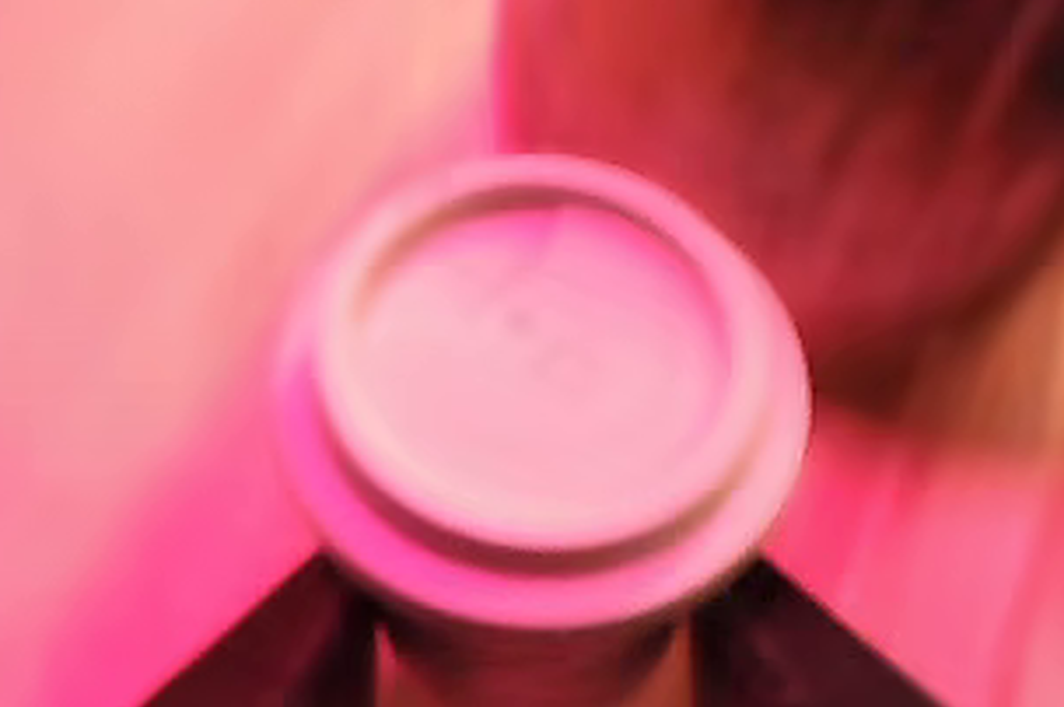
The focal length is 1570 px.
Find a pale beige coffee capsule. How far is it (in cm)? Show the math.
Pixel: (540, 376)
Endpoints: (343, 246), (717, 589)
Span in pixels = sqrt((717 - 343)^2 + (589 - 246)^2) = 507 px
Real span: about 3.1 cm
Distance = focal length * real span / span in pixels = 1570 * 3.1 / 507 = 9.6 cm
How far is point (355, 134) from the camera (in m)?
0.183
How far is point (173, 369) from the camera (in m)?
0.164
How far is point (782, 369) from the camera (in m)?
0.098
